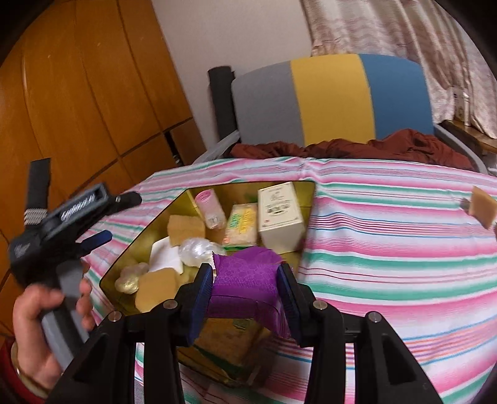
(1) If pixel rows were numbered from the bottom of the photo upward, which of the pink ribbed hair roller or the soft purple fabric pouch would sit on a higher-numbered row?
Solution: the pink ribbed hair roller
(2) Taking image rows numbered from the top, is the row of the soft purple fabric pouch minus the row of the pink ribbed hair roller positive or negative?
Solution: positive
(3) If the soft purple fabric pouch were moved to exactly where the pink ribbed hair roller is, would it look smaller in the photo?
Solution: yes
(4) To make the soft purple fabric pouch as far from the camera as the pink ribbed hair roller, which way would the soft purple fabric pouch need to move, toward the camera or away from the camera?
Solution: away from the camera
